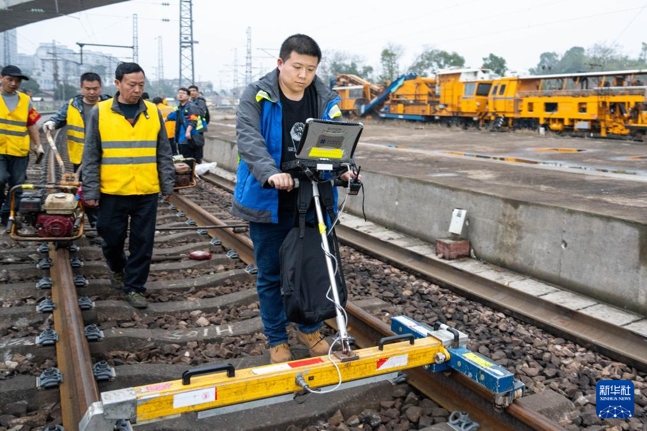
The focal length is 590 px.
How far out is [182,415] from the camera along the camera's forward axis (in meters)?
3.29

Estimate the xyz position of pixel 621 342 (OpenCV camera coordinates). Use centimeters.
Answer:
(232, 99, 456)

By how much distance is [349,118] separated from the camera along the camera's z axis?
4222 cm

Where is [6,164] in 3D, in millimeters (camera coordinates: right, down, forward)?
(-4072, -652, 7543)

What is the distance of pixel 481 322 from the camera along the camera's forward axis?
5160 mm

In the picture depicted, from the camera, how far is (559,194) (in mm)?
7461

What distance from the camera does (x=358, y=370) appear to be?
315cm

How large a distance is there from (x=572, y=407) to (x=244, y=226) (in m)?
4.70

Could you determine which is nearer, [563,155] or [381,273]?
[381,273]

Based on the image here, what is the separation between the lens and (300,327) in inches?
158

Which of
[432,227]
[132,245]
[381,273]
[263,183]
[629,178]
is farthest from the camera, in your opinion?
[629,178]

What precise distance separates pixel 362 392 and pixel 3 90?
6.17 meters

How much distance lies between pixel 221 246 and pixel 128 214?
77.6 inches

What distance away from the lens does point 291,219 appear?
147 inches

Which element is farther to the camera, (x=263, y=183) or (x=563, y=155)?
(x=563, y=155)

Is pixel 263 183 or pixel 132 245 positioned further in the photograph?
pixel 132 245

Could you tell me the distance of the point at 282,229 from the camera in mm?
3748

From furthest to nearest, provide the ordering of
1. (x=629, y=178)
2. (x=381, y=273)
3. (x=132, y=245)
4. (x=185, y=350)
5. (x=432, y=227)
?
(x=629, y=178) → (x=432, y=227) → (x=381, y=273) → (x=132, y=245) → (x=185, y=350)

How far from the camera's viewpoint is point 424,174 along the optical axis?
9.48m

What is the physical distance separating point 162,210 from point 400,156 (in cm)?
606

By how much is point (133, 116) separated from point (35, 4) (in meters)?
32.6

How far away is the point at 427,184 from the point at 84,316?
4.88 metres

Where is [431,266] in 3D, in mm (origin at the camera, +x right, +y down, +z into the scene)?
(1255, 588, 6809)
